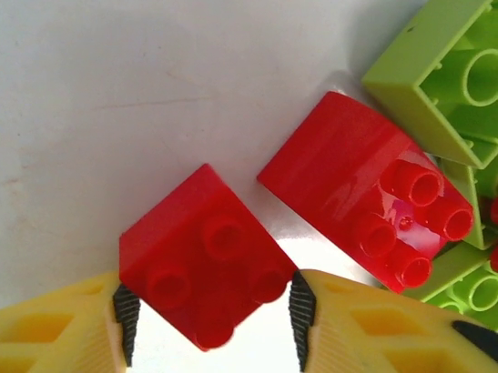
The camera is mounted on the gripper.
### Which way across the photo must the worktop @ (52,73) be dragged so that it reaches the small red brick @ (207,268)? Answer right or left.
Right

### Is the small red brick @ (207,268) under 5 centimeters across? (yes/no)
Yes

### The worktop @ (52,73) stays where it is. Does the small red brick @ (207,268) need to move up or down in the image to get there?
Up

